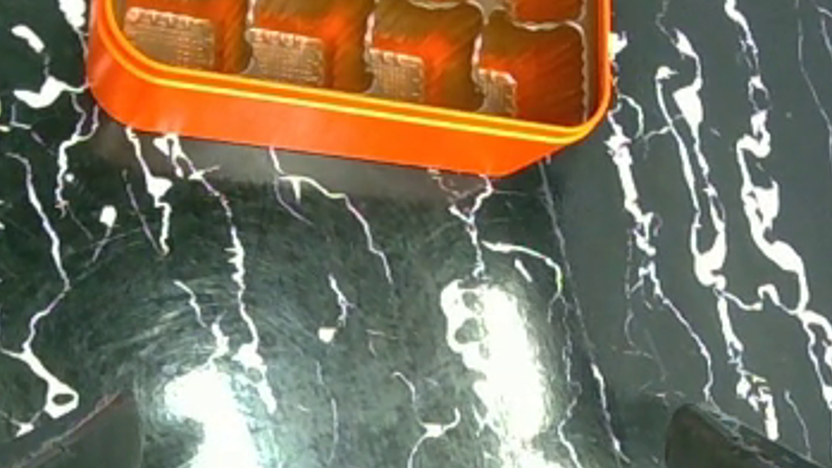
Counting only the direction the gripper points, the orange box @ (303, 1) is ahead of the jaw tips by 0.215 metres.
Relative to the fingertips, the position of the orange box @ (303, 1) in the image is higher.
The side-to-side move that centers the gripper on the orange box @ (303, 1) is 0.040 metres to the left.
